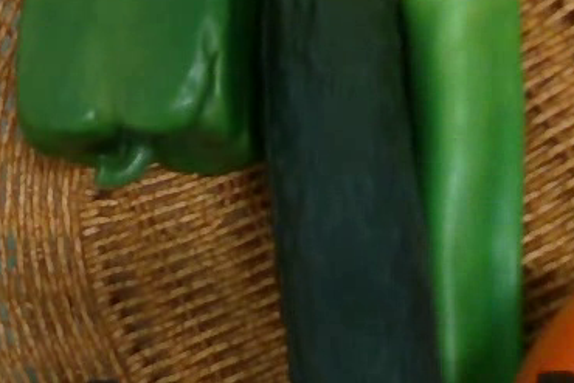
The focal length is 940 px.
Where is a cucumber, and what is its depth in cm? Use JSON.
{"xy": [340, 148], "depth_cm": 23.1}
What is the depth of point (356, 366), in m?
0.22
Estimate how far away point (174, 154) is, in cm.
26.5
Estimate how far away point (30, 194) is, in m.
0.30
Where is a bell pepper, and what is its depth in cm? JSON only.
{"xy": [140, 16], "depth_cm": 23.9}
